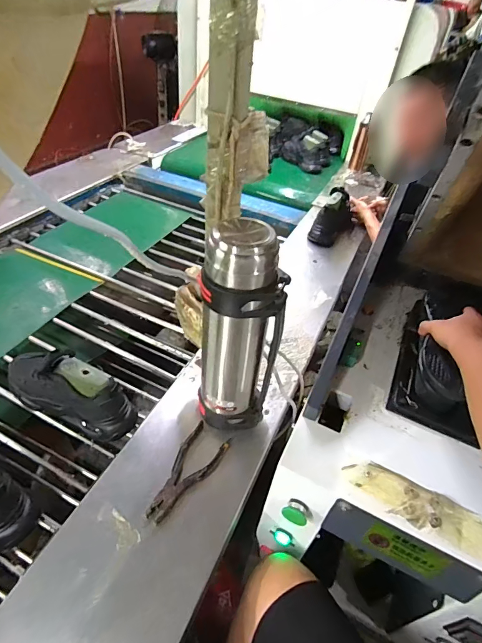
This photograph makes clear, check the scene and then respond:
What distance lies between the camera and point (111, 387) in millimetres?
661

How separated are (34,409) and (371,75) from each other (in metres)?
1.90

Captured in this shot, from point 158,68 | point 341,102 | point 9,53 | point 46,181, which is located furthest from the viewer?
point 158,68

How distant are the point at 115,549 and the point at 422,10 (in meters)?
2.05

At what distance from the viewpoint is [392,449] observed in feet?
1.84

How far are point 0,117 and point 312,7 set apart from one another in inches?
83.52

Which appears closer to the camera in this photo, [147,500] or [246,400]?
[147,500]

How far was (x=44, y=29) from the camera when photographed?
200mm

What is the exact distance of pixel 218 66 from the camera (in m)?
0.45

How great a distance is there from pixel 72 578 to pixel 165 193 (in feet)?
4.59

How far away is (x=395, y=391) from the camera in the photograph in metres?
0.63

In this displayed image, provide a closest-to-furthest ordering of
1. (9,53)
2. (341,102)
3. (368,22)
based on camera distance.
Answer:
1. (9,53)
2. (368,22)
3. (341,102)

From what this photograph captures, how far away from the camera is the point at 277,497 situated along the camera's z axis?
579 mm

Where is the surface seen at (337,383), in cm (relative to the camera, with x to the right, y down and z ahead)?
(17.1, 11.0, 64.6)

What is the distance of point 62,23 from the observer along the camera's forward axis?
210mm

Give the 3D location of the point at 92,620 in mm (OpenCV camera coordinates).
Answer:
(-201, 405, 494)

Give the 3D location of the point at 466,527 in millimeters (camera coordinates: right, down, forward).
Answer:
(299, 273, 484)

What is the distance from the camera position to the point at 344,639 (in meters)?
0.50

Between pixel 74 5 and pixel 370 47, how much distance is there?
6.232 feet

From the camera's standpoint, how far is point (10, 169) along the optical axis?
0.21 metres

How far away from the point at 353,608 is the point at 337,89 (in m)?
2.04

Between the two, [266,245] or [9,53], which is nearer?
[9,53]

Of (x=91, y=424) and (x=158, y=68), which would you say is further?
(x=158, y=68)
